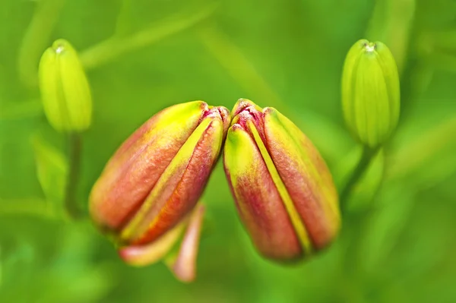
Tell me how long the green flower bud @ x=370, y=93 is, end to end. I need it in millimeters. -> About 30 millimeters.
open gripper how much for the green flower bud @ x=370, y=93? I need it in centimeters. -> About 1.6 centimeters.
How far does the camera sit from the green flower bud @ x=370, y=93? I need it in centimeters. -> About 35.1 centimeters.
